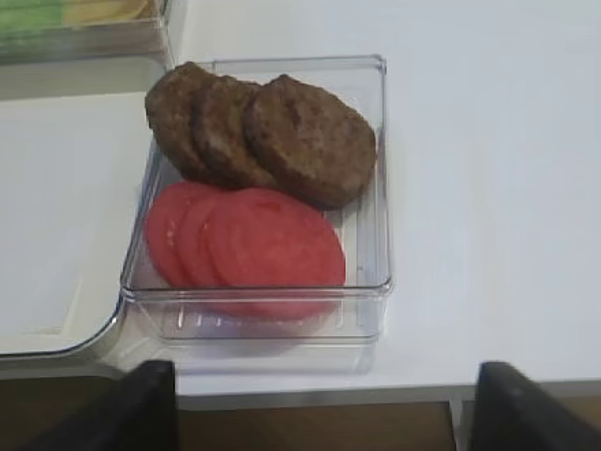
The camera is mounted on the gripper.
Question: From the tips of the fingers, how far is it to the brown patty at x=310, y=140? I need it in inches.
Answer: 11.7 inches away.

